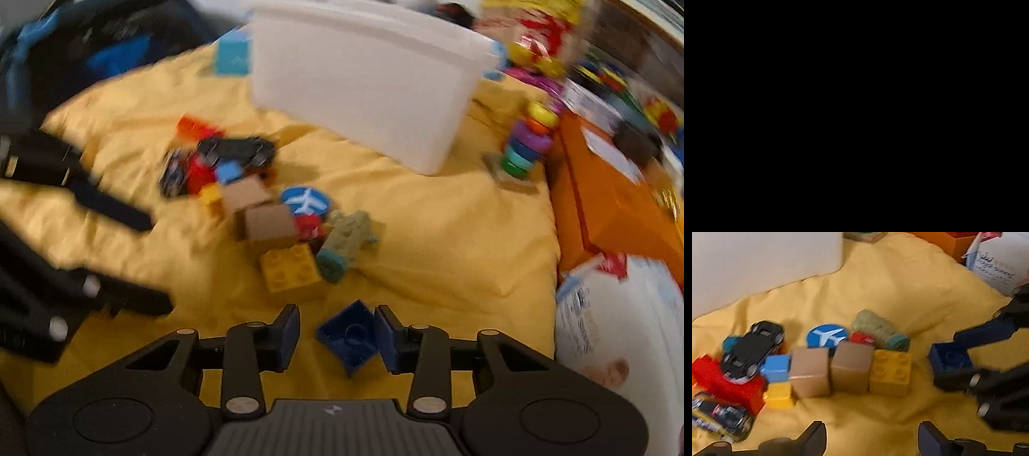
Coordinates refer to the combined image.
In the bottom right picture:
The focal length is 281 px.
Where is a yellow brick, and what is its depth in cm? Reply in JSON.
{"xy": [891, 372], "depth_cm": 21.3}
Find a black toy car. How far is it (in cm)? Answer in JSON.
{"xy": [752, 353], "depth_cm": 19.9}
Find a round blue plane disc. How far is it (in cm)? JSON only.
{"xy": [827, 336], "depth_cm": 24.5}
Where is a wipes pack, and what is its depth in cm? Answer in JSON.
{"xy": [1022, 256], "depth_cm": 27.6}
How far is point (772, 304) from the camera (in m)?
0.285
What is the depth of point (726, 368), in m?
0.188
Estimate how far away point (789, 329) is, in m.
0.261
